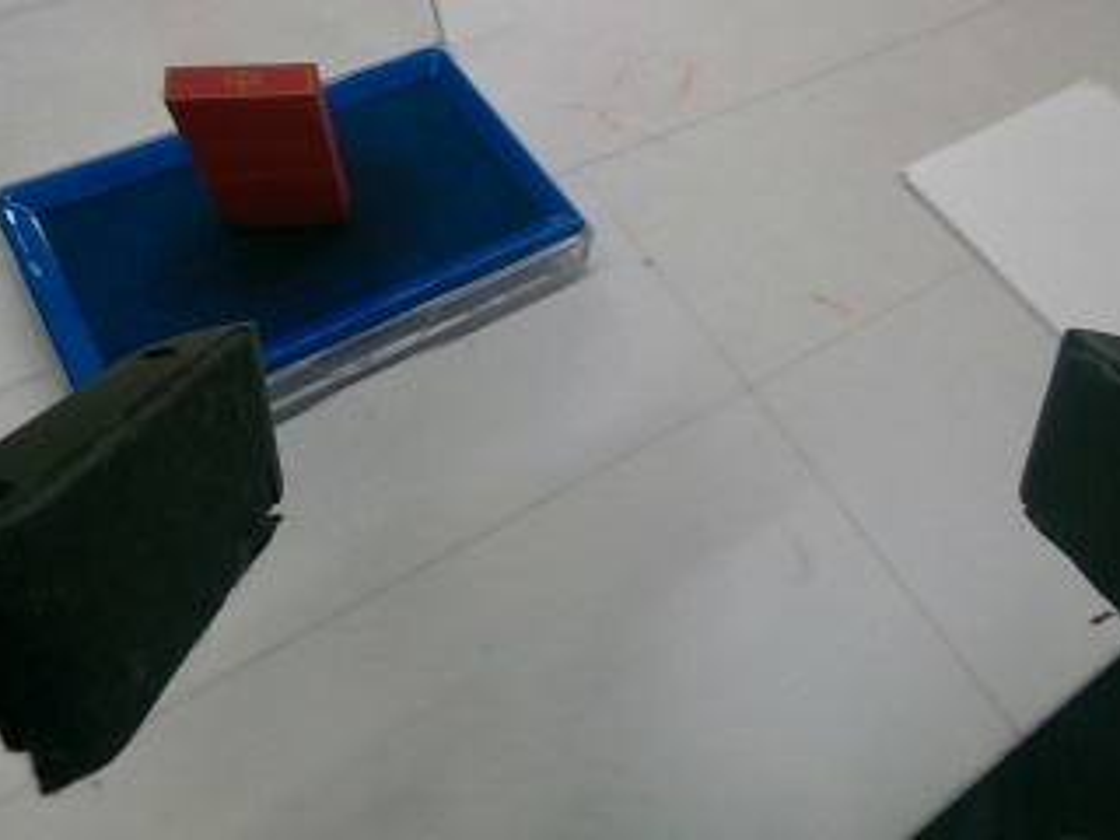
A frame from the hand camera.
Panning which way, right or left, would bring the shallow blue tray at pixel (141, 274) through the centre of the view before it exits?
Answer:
Left
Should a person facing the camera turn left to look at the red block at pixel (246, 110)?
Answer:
No
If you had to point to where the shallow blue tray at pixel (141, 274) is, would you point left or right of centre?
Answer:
Left
